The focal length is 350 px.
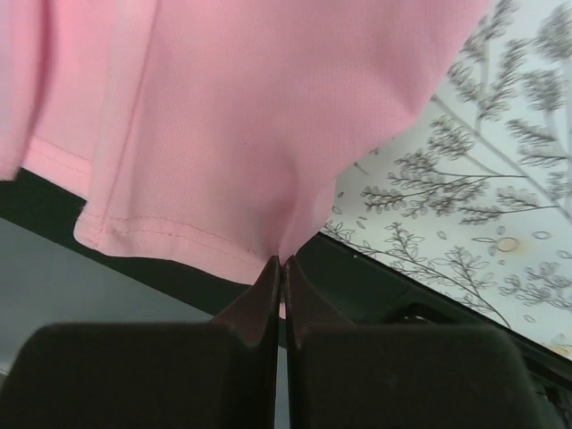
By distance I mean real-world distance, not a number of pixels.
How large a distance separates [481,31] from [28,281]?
35.7 cm

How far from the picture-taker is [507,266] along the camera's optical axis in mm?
165

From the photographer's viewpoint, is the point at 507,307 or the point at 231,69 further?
the point at 507,307

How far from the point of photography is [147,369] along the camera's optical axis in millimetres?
31

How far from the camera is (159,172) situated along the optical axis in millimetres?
139

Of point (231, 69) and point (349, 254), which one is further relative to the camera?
point (349, 254)

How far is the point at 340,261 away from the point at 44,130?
0.149 meters

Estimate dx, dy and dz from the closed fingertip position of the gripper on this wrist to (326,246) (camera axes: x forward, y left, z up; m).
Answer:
(0.035, -0.022, 0.005)

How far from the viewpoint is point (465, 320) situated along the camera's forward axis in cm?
20.0

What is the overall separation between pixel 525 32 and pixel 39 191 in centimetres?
24.8

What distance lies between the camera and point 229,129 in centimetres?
13.0

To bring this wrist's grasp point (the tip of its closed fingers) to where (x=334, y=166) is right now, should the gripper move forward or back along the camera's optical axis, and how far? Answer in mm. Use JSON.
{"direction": "back", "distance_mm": 22}

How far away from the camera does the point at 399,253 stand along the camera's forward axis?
0.576 feet

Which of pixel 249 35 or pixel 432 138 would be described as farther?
pixel 432 138

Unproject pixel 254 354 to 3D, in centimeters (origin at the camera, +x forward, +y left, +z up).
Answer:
(4.3, 0.4, -1.7)

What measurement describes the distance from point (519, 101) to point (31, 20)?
17.2 cm

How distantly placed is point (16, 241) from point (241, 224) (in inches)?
8.27

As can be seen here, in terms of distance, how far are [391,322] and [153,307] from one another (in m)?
0.178

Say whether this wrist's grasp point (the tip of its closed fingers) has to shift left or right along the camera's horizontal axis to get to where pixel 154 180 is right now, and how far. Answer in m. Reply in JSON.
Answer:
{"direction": "left", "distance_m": 0.052}

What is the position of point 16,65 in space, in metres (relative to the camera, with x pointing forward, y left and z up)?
(0.127, 0.099, 0.056)

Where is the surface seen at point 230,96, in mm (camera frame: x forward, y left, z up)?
(124, 20, 43)

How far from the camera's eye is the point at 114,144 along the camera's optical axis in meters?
0.133

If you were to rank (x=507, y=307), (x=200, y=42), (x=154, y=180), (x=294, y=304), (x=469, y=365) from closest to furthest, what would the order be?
(x=469, y=365) < (x=294, y=304) < (x=200, y=42) < (x=154, y=180) < (x=507, y=307)

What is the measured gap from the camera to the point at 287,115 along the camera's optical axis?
123mm

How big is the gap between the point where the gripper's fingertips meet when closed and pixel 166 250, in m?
0.052

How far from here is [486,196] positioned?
14.4cm

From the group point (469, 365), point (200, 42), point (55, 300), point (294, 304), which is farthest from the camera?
point (55, 300)
